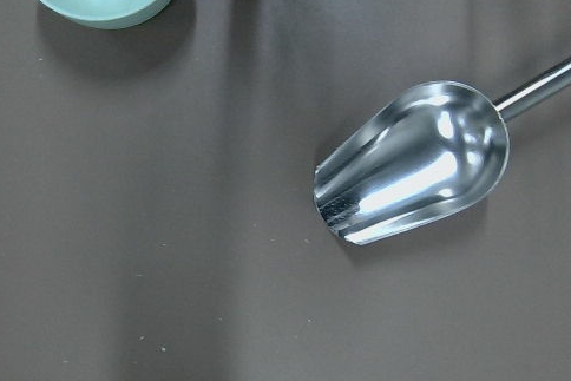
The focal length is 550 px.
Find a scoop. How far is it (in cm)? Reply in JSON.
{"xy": [427, 158], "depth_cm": 41.7}
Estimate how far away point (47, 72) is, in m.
0.459
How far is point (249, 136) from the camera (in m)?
0.449
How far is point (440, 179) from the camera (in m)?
0.416
